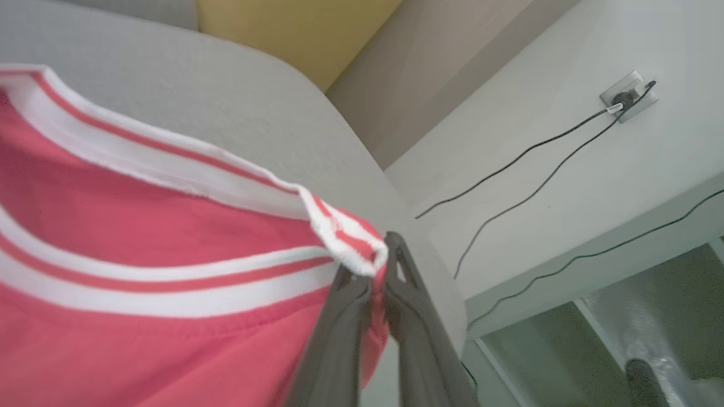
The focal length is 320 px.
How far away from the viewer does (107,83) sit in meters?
0.264

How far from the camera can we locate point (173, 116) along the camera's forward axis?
0.290 meters

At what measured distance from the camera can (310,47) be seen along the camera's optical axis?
0.656m

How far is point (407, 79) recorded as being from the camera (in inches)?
27.38

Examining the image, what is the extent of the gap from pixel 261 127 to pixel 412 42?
1.503 ft

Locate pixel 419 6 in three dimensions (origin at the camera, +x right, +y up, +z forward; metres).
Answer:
(0.118, 0.405, 0.652)

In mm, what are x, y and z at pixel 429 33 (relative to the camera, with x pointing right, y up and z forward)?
(139, 351, 656)

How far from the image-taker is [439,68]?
2.176ft

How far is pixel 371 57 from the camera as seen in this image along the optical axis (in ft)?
2.348

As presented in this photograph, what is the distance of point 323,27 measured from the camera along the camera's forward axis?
639 millimetres

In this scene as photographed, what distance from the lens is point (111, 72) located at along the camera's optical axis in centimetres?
27.4

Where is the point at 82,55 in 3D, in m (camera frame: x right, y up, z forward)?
(-0.231, 0.123, 0.263)

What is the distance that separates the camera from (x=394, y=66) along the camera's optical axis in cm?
70.0
